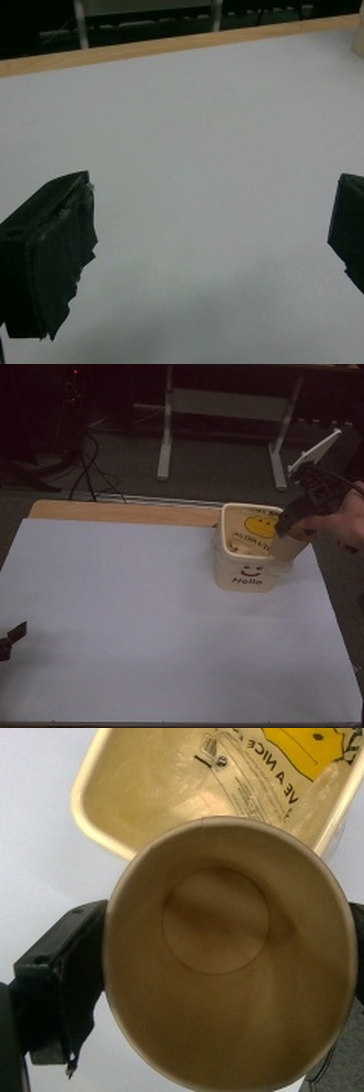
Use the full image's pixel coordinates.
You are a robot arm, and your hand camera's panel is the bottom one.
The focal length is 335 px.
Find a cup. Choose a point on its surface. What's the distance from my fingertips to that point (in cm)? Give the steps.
Where the fingertips would meet: pixel (217, 926), depth: about 11.2 cm
Cup: pixel (228, 954), depth: about 16.5 cm
Ahead = object depth - fingertip depth = 16.5 - 11.2 = 5.3 cm
Right of the fingertips: about 0.9 cm
Down from the fingertips: about 1.7 cm
Total distance = sqrt(ahead^2 + right^2 + down^2) = sqrt(5.3^2 + 0.9^2 + 1.7^2) = 5.6 cm
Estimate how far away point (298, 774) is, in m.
0.293
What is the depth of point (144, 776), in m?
0.298
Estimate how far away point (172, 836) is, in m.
0.076
